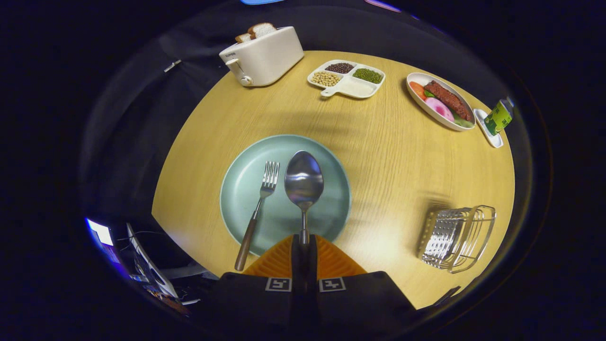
Point [396, 88] closer than point [338, 192]?
No.
From the camera's point of view, which is nearer: the fork at pixel [268, 183] or point [255, 137]?
The fork at pixel [268, 183].
i need the depth for the pale green plate at pixel [241, 184]
Answer in millimeters. Spell it out.
Two hundred forty-four millimetres.
How big is the depth gap between point [290, 141] and point [297, 243] in millimeters? Spell it out.
One hundred eighteen millimetres.
Checking: how far is point [296, 139] from my camera right now in millimeters? Spell it out.
Two hundred thirty-four millimetres.
From this vantage point, how far off is point [195, 267] in millimeters? Spell it out.
Seven hundred fifty-three millimetres.
